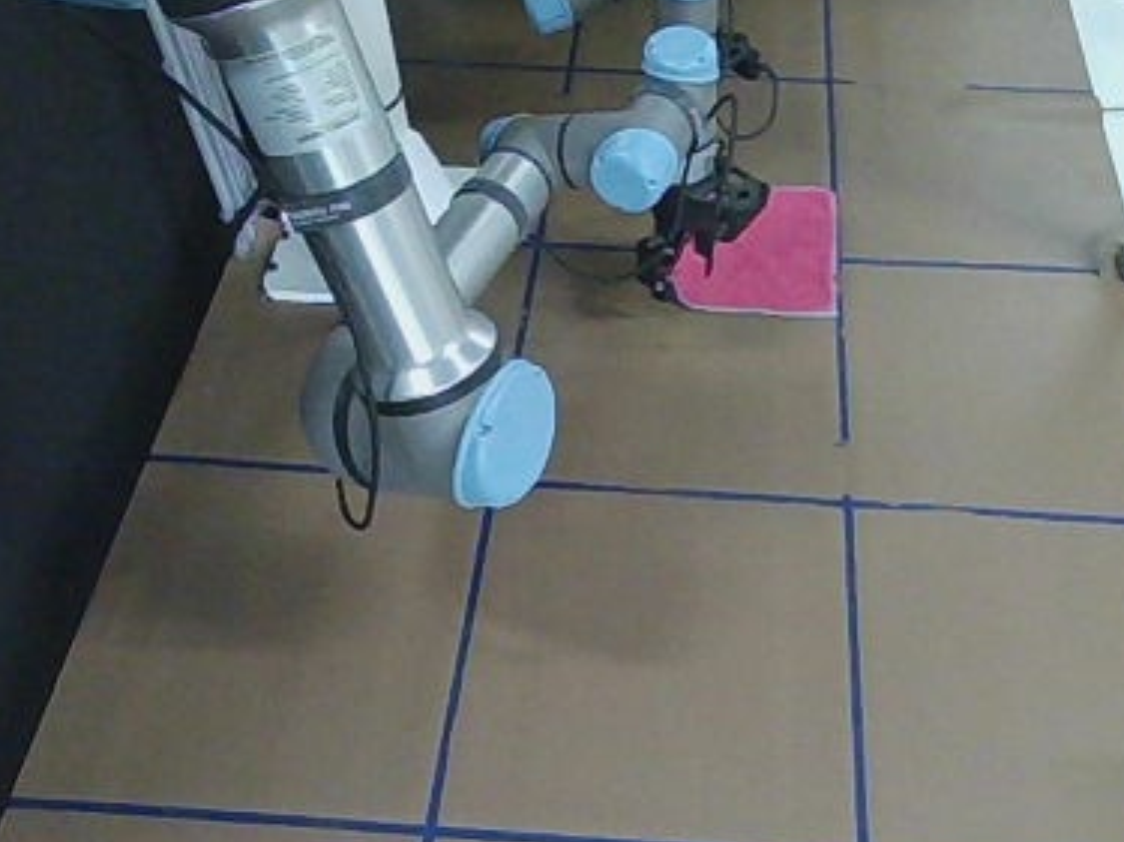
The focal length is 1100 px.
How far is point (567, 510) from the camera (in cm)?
122.2
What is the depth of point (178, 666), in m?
1.12
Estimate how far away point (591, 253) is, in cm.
146.2
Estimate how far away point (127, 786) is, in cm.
104.4
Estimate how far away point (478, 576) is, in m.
1.18
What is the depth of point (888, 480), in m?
1.26
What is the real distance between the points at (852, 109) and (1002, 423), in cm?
62.1
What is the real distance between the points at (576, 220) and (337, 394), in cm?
71.7
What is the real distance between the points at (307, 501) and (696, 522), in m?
0.44
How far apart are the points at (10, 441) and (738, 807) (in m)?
0.83
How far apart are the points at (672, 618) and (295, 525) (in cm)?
43.3
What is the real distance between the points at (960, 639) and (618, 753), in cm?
37.5
